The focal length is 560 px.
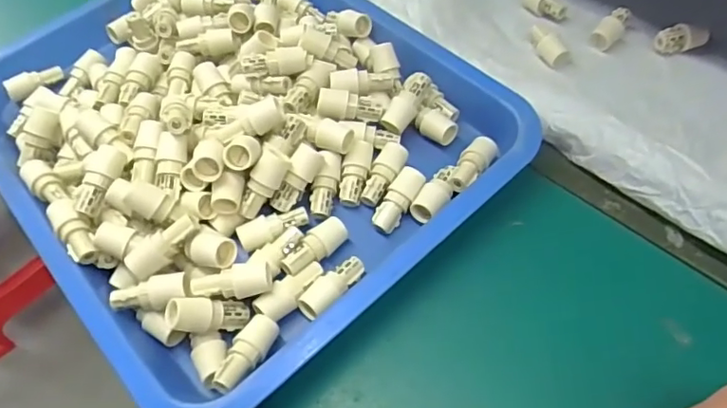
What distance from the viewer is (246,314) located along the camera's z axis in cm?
38.0

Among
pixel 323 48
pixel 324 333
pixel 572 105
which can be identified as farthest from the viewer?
pixel 323 48

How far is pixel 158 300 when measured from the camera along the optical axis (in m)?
0.37

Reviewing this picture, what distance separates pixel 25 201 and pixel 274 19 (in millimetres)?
259

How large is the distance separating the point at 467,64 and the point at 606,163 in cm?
13.9

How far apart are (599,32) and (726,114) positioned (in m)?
0.13

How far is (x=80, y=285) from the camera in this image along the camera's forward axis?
38.5 cm

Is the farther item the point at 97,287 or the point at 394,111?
the point at 394,111

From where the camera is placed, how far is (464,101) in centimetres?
46.3

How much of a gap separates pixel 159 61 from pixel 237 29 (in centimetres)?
7.4

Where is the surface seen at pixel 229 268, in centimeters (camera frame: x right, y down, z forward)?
(-8.8, 4.3, 36.8)

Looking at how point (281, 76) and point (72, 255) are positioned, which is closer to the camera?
point (72, 255)

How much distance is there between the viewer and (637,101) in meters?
0.47

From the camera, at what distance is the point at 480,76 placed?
0.46 m

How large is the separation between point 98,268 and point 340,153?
19.2cm

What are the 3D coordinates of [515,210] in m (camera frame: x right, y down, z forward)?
(0.115, 0.005, 0.419)

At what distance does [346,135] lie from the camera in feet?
1.39

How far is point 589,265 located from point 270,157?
239 mm

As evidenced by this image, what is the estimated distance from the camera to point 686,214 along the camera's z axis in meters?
0.38

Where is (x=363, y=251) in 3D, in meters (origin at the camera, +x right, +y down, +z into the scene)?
(0.000, 0.035, 0.412)

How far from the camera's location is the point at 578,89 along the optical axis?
18.56 inches

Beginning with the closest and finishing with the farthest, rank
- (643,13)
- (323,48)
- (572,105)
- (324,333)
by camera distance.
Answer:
(324,333)
(572,105)
(323,48)
(643,13)

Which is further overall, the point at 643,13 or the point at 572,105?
the point at 643,13
